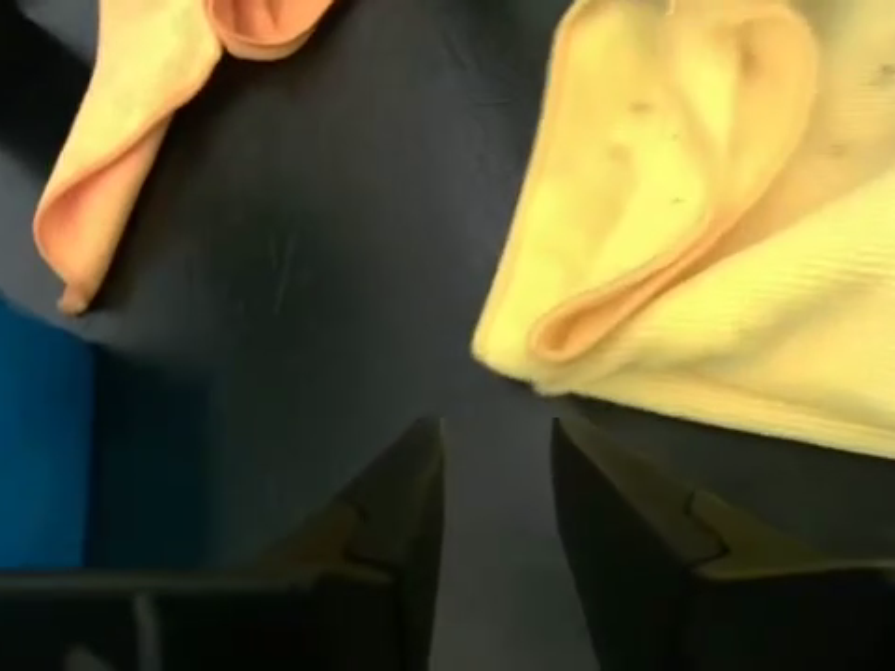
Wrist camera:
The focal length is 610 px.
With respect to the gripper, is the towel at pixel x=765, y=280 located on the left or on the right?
Right.

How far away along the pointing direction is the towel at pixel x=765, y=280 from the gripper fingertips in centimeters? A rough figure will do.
5 centimetres.

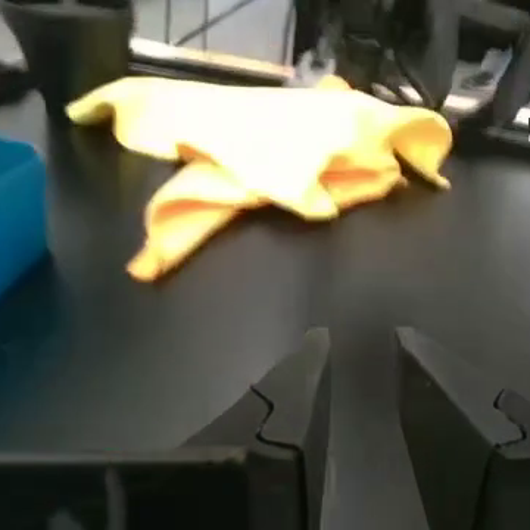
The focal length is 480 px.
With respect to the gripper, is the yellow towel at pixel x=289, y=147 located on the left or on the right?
Left.

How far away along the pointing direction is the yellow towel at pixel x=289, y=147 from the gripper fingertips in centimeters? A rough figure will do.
33 centimetres.

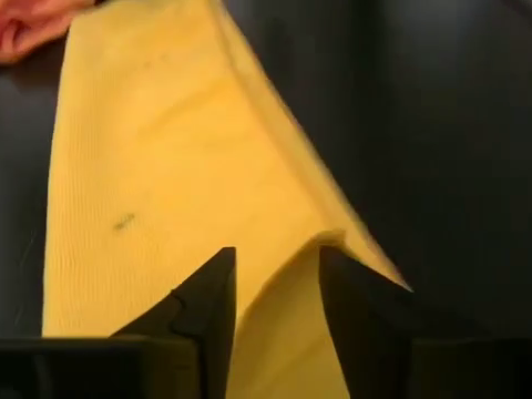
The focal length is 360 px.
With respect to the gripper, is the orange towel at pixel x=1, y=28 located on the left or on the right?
Left.

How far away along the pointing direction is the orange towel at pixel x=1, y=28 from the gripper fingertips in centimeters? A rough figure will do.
31 centimetres.

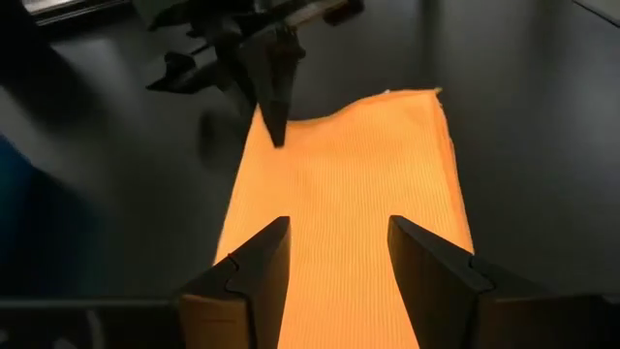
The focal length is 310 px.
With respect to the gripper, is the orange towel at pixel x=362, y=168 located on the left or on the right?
Right.

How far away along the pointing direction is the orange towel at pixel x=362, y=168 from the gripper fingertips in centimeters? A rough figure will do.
12 centimetres.

